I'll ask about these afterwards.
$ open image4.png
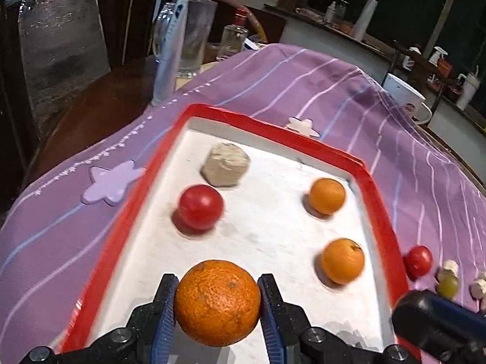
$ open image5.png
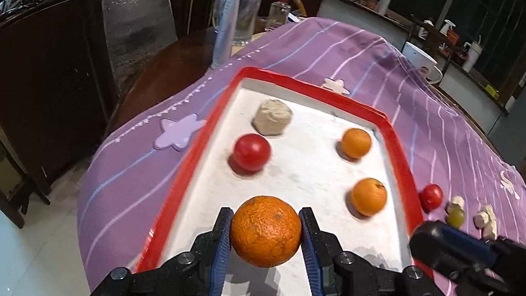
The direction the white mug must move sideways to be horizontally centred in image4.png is left.
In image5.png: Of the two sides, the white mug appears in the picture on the right.
